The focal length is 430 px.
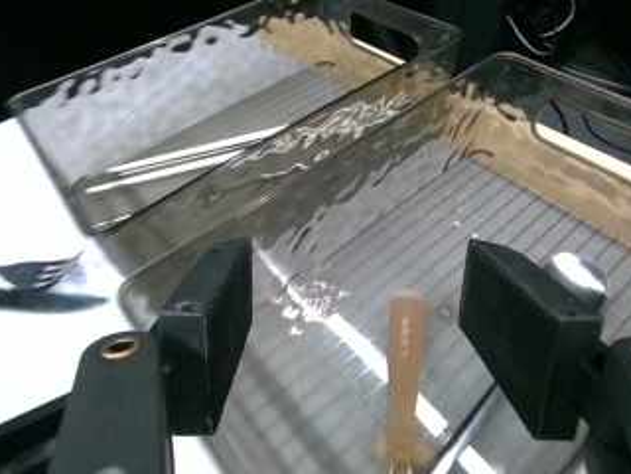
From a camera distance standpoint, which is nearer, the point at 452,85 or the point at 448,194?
the point at 452,85

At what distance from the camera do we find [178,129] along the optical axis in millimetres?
359

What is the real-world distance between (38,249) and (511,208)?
320 mm

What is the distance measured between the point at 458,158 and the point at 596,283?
12.8cm

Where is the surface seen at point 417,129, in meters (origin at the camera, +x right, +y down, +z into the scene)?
(0.059, -0.063, 0.249)

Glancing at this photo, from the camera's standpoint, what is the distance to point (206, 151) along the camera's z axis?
0.336m

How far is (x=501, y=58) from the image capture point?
26.1 centimetres

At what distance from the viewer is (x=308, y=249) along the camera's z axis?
248 mm

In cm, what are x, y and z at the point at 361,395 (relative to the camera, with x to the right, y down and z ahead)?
(2.3, 7.8, 21.1)

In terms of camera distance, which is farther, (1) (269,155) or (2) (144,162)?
(2) (144,162)

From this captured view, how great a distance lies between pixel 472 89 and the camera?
0.266 m

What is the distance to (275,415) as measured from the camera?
209mm

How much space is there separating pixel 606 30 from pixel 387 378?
1688 millimetres

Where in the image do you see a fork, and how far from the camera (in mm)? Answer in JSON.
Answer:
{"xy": [46, 269], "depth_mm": 279}

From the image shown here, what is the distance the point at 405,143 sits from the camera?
9.81 inches

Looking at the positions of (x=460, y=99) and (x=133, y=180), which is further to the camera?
(x=133, y=180)

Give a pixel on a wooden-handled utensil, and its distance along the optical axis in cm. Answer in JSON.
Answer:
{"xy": [405, 356], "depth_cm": 21.4}

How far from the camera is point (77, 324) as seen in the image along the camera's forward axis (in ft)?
0.831

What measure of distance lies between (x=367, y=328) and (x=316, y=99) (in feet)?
0.735

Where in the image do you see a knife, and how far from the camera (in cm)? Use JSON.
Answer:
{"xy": [24, 297], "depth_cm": 26.6}
